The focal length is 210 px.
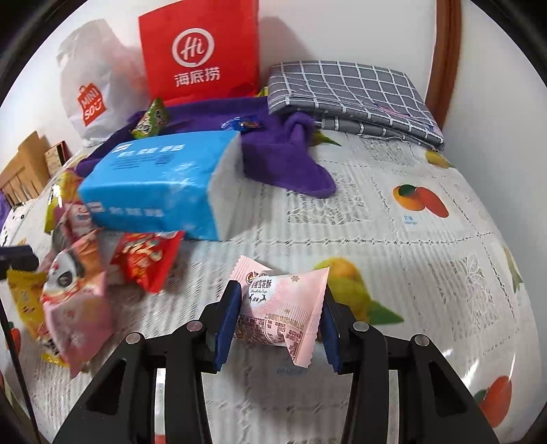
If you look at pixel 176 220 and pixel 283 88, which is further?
pixel 283 88

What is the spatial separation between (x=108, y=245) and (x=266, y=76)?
46.0 cm

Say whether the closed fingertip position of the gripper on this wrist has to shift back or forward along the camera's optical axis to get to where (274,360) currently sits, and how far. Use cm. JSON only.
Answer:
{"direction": "back", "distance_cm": 2.4}

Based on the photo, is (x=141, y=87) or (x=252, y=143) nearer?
(x=252, y=143)

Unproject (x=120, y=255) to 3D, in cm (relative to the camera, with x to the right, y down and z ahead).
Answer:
(-11.6, 1.7, 12.3)

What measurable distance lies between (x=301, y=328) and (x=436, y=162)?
36.6 centimetres

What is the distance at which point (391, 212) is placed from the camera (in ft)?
0.618

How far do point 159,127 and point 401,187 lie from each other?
37.6 centimetres

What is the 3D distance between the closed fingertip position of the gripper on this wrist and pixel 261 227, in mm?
62

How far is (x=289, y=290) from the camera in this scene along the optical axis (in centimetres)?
9.5

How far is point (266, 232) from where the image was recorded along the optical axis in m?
0.171

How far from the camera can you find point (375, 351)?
61mm

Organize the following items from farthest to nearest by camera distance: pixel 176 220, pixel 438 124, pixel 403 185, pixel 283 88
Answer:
pixel 438 124, pixel 283 88, pixel 403 185, pixel 176 220

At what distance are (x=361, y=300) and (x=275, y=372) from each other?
75mm

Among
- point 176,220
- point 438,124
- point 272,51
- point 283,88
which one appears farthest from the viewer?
point 438,124

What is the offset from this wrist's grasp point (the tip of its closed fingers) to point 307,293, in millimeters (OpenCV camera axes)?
(12, -9, -37)

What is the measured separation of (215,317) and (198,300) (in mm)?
55

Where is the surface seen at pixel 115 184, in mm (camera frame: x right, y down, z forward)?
(-130, -38, 129)

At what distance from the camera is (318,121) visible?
0.294 m

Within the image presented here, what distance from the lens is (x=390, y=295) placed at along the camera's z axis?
0.133 metres

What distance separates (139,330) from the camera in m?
0.111

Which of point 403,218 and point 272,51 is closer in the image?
point 403,218

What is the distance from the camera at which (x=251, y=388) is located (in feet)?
0.309

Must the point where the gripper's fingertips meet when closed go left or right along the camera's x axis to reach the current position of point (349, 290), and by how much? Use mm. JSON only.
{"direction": "right", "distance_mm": 49}

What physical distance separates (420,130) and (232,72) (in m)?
0.354

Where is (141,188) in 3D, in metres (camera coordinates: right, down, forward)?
(-0.100, -0.032, 0.128)

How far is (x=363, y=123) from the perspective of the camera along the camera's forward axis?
286mm
